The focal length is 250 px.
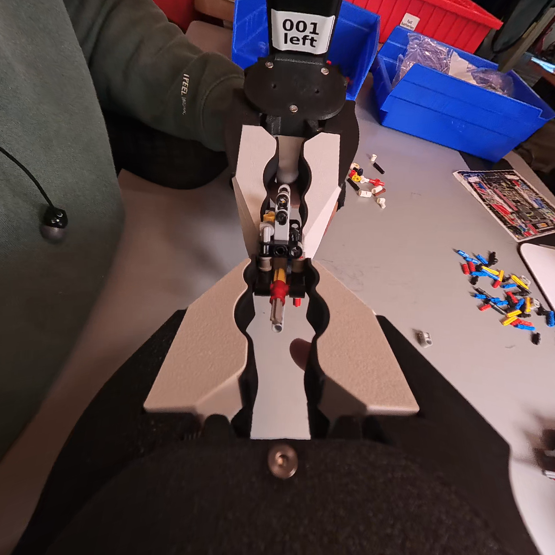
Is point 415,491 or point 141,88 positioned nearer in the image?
point 415,491

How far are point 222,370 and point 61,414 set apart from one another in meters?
0.165

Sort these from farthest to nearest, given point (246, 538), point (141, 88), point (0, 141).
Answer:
1. point (141, 88)
2. point (0, 141)
3. point (246, 538)

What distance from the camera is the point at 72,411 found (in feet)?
0.541

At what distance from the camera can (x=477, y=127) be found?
46.8 cm

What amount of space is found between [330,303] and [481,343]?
10.56 inches

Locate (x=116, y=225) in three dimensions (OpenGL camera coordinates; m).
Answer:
(-0.143, 0.045, -0.231)

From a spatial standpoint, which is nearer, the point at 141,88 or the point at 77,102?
the point at 77,102

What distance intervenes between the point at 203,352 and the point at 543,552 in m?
0.298

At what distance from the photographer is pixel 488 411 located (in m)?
0.224

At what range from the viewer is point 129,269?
8.92 inches

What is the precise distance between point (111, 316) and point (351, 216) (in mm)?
283

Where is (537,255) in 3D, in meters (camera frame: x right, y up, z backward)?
(0.394, 0.032, -0.371)

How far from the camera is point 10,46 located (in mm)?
134

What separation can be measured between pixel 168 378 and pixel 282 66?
0.219 metres

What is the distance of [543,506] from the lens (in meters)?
0.190

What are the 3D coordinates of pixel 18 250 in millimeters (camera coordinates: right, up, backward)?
(-147, 15, -149)

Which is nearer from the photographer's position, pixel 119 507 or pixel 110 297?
pixel 119 507

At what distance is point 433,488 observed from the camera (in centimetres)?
4.4

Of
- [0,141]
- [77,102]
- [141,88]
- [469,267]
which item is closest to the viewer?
[0,141]

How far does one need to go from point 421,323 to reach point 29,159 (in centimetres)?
33.5

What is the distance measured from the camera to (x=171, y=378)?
0.070m

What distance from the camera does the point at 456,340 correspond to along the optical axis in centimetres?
26.0
